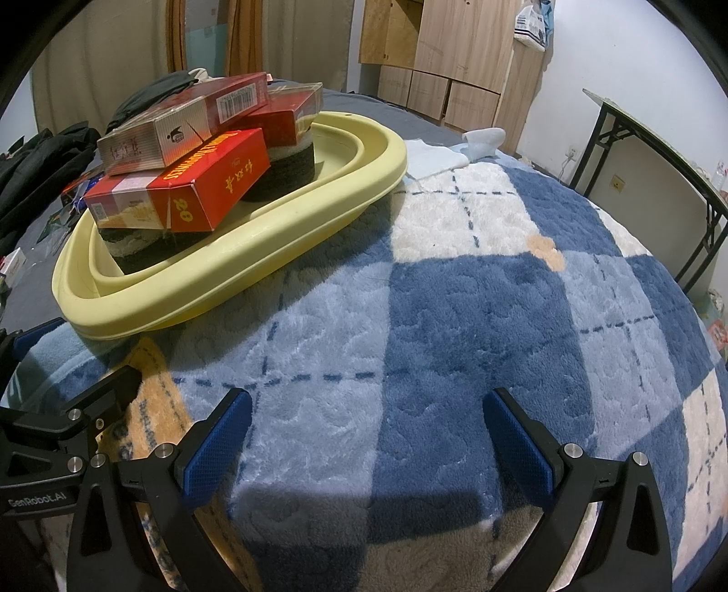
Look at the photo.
Q1. I'd like the distance from the camera to the spot at (x=584, y=265). Round it.
A1. 19 centimetres

Q2. For this image, determine the depth of the spot at (x=503, y=109). Round it.
A2. 123 centimetres

Q3. Would you say the spot at (x=474, y=375) or the spot at (x=277, y=194) is farther from the camera?
A3. The spot at (x=277, y=194)

Q4. depth of the spot at (x=454, y=344)
Round it.
A4. 16 centimetres

Q5. How far does the camera sit from the spot at (x=356, y=288)? Round it.
A5. 18 centimetres

Q6. Any idea how far the spot at (x=356, y=288) is from the spot at (x=474, y=375)? Round it.
A6. 9 centimetres

Q7. Depth reading at the spot at (x=493, y=252)? Round it.
A7. 20 centimetres

